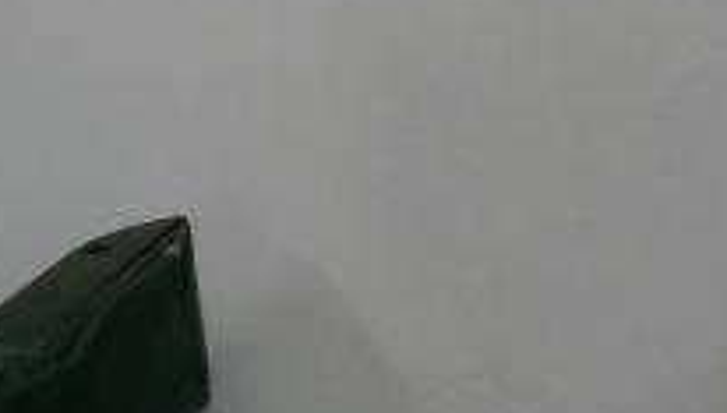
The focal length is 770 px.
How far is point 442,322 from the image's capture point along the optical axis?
0.10m

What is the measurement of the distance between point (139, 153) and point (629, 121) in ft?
0.24

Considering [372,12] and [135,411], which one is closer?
[135,411]

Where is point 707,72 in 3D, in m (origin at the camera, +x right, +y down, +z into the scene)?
(0.056, -0.022, 0.117)

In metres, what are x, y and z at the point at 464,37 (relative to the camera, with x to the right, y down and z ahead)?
(0.017, -0.028, 0.125)

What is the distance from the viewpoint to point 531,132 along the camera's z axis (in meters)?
0.12

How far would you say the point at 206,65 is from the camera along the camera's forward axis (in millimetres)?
128

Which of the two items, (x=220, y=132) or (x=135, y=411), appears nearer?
(x=135, y=411)

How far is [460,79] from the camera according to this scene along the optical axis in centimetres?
12.1

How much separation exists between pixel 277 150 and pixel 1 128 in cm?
4.2

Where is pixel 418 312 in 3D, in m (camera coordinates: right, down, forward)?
(0.008, 0.014, 0.104)

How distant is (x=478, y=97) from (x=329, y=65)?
0.02 meters

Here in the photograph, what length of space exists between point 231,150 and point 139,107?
1.7 centimetres

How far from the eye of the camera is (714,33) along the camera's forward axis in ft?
0.40

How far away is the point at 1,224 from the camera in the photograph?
118 mm

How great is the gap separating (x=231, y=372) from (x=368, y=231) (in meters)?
0.03

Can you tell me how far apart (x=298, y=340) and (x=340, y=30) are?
53 millimetres

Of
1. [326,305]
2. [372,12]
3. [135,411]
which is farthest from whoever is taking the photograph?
[372,12]

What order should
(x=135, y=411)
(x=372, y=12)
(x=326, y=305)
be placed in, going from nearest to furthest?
(x=135, y=411), (x=326, y=305), (x=372, y=12)

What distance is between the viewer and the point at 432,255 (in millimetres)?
107

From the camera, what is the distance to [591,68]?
0.12 m

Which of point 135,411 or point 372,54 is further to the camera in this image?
point 372,54

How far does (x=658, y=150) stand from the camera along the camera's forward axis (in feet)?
0.36
